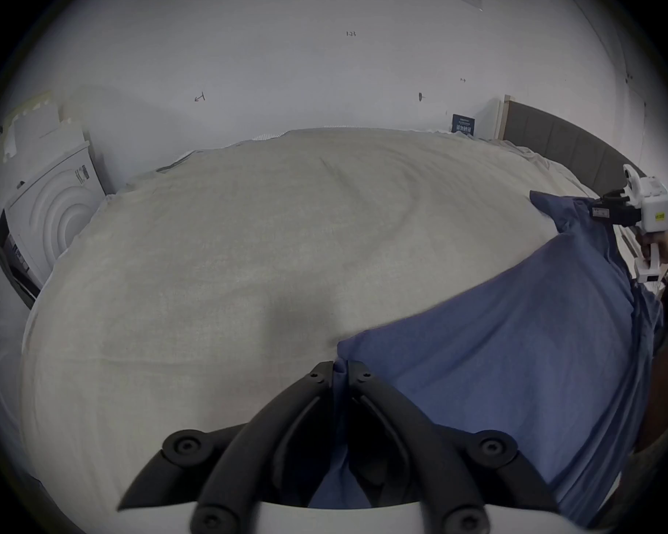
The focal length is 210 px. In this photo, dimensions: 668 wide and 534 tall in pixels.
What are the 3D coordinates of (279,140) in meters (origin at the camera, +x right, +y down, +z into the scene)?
(-0.164, -0.378, 0.538)

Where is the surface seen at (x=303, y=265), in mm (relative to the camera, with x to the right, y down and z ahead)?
(-26, -1, 171)

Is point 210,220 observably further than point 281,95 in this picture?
No

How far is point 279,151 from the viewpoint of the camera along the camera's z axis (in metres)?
0.441

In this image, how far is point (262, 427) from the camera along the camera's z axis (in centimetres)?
5.2

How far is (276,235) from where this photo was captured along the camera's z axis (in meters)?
0.202

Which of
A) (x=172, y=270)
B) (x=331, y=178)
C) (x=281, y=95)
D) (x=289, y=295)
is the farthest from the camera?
(x=281, y=95)

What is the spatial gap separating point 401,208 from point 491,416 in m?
0.219

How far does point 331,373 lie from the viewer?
0.305 feet

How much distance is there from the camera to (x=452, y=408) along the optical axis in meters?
0.089

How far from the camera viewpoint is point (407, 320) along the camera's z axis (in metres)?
0.132

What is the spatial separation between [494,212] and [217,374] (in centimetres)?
35.9

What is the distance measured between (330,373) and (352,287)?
0.241 ft

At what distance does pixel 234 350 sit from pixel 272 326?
3.1cm

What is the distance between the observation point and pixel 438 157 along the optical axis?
1.288ft

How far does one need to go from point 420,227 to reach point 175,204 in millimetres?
382

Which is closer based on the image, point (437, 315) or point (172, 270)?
point (437, 315)

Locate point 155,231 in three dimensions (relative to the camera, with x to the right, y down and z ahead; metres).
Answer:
(-0.266, -0.054, 0.233)

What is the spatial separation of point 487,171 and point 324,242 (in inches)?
17.37

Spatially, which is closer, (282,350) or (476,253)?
(282,350)

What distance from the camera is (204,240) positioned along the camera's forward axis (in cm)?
20.5

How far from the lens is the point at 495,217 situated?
22.4 cm

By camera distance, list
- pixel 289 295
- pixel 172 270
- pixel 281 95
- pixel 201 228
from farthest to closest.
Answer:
pixel 281 95, pixel 201 228, pixel 172 270, pixel 289 295
